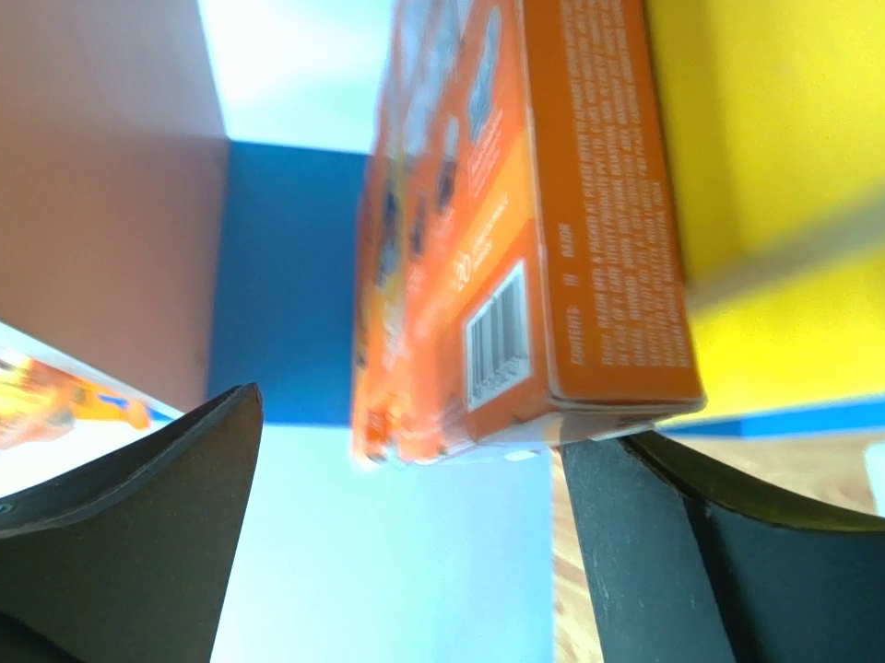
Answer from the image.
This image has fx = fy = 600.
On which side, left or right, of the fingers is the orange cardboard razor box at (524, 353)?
Right.
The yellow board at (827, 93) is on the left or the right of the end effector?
Right.
